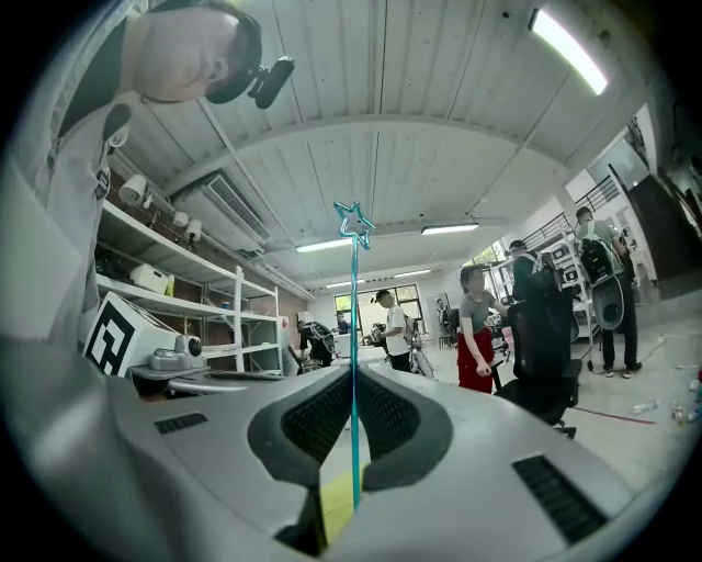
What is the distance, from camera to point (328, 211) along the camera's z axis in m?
2.55

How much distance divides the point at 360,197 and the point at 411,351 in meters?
2.29

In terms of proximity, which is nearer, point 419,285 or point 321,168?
point 321,168

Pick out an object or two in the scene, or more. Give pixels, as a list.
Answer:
- stick [353, 328]

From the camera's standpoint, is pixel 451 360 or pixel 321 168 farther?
pixel 451 360

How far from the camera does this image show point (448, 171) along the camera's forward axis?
6.430 ft

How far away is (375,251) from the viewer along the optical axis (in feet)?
13.29

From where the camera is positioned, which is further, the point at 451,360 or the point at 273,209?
the point at 451,360

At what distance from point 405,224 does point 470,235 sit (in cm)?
210.3

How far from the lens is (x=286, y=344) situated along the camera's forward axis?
293.0 centimetres

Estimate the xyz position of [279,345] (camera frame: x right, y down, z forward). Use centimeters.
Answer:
(-126.9, 109.2, 258.5)

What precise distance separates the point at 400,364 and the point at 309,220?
2593 millimetres

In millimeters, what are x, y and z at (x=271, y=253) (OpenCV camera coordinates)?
(-1610, -556, 3031)

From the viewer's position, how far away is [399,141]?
151.7 cm

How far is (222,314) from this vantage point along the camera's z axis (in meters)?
1.53

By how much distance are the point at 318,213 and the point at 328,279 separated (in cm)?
266.8

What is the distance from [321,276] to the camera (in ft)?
16.32

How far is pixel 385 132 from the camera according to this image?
140.5cm
